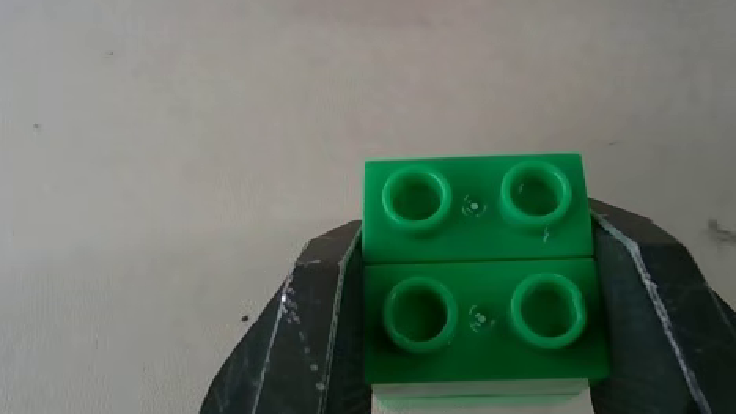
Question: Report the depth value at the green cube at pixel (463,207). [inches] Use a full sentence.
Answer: The green cube at pixel (463,207) is at a depth of 3.5 inches.

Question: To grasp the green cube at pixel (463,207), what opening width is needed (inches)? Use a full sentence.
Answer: The true width of the green cube at pixel (463,207) is 0.6 inches.

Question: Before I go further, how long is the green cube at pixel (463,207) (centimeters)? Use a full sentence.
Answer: Measured along its longest side, the green cube at pixel (463,207) is about 3.2 centimeters.

